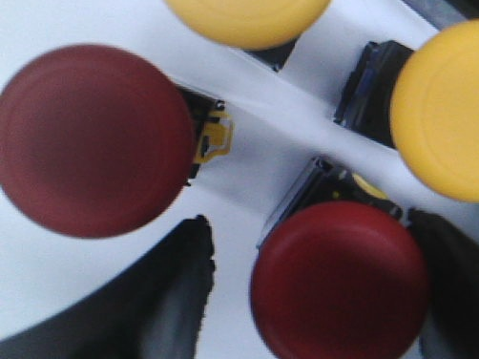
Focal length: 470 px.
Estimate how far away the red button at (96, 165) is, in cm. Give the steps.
Actual size ≈ 3.7 cm
Edges: (96, 45), (96, 236)
Size in pixels = 236 - 45 = 191 px
Depth = focal length × actual size / size in pixels = 470 × 3.7 / 191 = 9.1 cm
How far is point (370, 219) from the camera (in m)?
0.100
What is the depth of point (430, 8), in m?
0.157
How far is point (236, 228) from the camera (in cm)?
17.1
